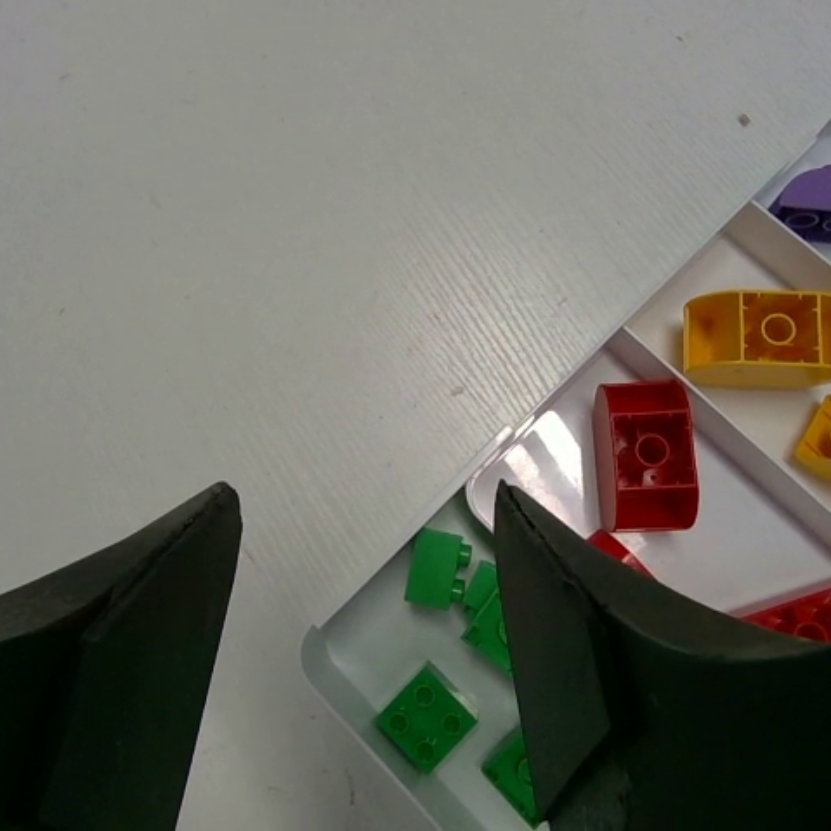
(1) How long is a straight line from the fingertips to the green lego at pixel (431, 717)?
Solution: The distance from the fingertips to the green lego at pixel (431, 717) is 177mm.
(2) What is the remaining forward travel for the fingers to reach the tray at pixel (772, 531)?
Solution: Ignoring sideways offset, the tray at pixel (772, 531) is ahead of the fingertips along the gripper's pointing direction by 71mm.
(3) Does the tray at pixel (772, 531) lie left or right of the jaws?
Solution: With the gripper as reference, the tray at pixel (772, 531) sits to the right.
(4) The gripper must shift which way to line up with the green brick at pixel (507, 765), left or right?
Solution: Horizontally, the green brick at pixel (507, 765) is offset from the gripper to the right.
